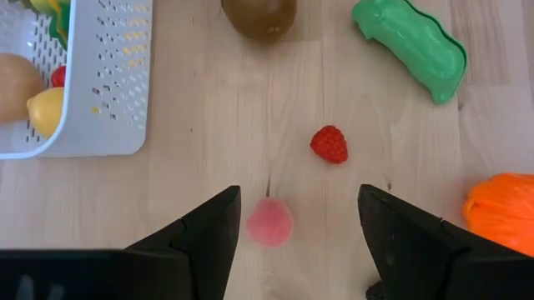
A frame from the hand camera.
1. What is the lateral distance, with direction, from the gripper tips to the small red berry? No need to be exact.
3 centimeters right
2. How far past the fingertips, in the pointing direction, is the small red berry? No need to be exact.
about 8 centimeters
